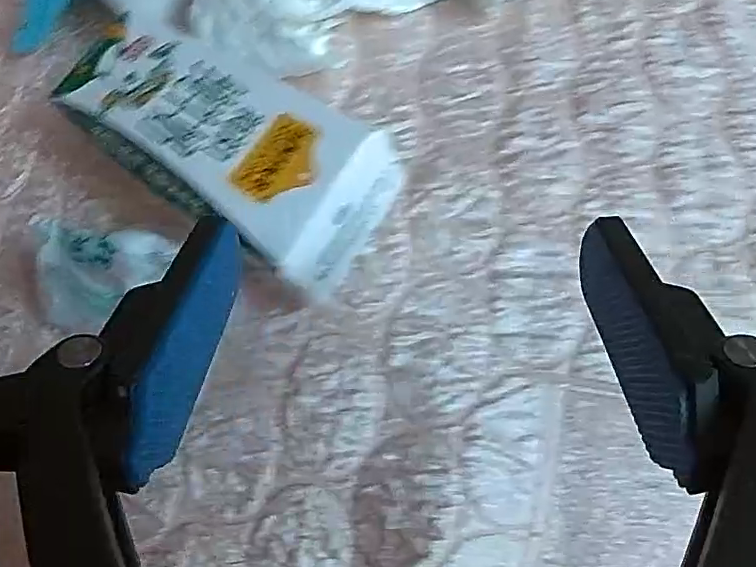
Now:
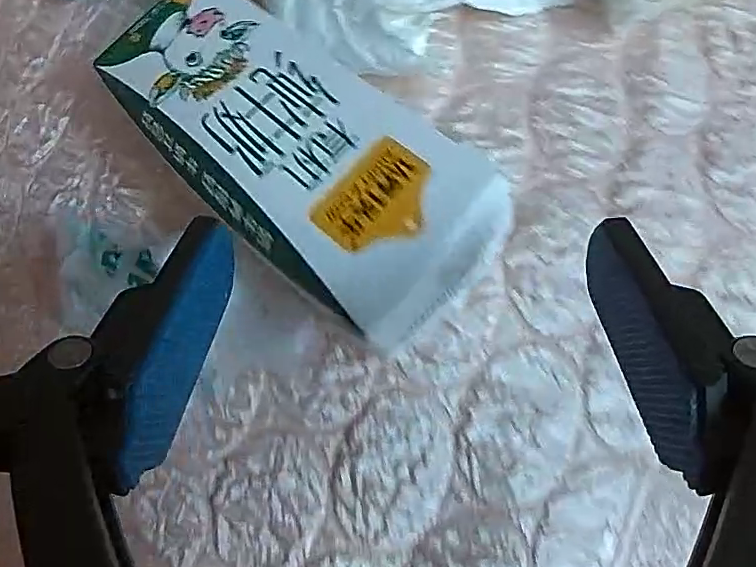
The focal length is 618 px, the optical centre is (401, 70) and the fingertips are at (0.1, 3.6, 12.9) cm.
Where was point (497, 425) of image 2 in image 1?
[416, 352]
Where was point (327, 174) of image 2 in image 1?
[240, 147]
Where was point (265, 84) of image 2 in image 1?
[189, 87]
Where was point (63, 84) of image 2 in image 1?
[29, 125]
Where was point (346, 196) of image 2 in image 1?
[255, 162]
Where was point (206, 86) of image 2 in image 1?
[142, 97]
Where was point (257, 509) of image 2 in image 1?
[222, 454]
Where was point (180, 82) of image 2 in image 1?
[121, 97]
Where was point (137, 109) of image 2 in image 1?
[89, 125]
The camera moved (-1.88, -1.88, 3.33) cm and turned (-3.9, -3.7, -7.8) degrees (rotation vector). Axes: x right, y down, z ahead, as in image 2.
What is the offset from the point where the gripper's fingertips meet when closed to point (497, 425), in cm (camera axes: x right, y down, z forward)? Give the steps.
In image 1: (416, 352)
Lens distortion: too large to triangulate
Depth by eye ≈ 13.4 cm
Right of the camera ≈ 2.4 cm
Down from the camera ≈ 8.8 cm
From the fingertips = (right, down, depth) - fingertips = (2.4, 8.8, 13.4) - (0.1, 3.6, 12.9) = (2.3, 5.2, 0.5) cm
Between the fingers? no
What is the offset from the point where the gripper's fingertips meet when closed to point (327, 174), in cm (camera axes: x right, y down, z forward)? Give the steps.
In image 1: (240, 147)
Lens distortion: small
Corrected for the turn = (240, 147) rotated by (3.9, 3.7, 7.8) degrees = (277, 84)
Parallax in y = 84 - 174 = -90 px
Pixels from centre = 84 - 70 = 14 px
Depth = (focal length × move down - pixels from centre × move ahead) / parallax = (618 × (-1.88) - 14 × 3.33) / (-90) = (-1161.84 - 46.62) / (-90) = -1208.46 / (-90) = 13.4 cm
Right of the camera = (x - centre x) × depth / focal length = (327 - 401) × 13.4 / 618 = -1.6 cm
Down from the camera = (y - centre y) × depth / focal length = (174 - 70) × 13.4 / 618 = 2.3 cm
From the fingertips = (right, down, depth) - fingertips = (-1.6, 2.3, 13.4) - (0.1, 3.6, 12.9) = (-1.7, -1.3, 0.5) cm
Between the fingers? maybe
